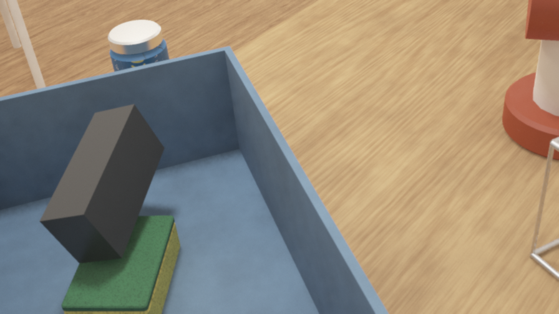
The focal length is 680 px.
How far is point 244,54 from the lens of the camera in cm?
90.0

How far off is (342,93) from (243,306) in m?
0.337

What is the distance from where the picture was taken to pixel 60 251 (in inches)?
24.27

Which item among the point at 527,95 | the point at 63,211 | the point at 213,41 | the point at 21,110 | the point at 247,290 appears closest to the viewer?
the point at 63,211

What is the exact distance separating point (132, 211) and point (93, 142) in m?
0.066

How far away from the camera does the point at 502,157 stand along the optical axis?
67.5 cm

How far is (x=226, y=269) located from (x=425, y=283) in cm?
16.6

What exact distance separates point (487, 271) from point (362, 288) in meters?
0.203

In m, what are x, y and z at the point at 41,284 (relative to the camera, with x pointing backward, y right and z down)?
(-0.585, -0.205, 0.110)

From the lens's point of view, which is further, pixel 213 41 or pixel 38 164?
pixel 213 41

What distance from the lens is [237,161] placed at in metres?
0.704

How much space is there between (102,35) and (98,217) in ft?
6.913

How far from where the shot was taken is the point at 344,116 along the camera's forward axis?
0.760 meters

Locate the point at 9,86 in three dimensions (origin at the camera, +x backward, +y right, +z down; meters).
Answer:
(-2.243, -0.890, -0.233)

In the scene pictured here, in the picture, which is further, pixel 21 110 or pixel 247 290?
pixel 21 110

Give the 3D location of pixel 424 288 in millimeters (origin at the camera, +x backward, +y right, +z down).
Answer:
(-548, 117, 106)

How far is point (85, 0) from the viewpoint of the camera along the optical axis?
9.114ft

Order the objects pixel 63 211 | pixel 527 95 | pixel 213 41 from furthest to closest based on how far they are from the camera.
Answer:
1. pixel 213 41
2. pixel 527 95
3. pixel 63 211

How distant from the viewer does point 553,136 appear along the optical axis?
2.124 ft

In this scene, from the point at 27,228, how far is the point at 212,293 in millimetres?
209

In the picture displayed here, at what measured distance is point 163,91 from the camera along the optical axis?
656 mm

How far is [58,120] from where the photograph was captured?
63.9 cm
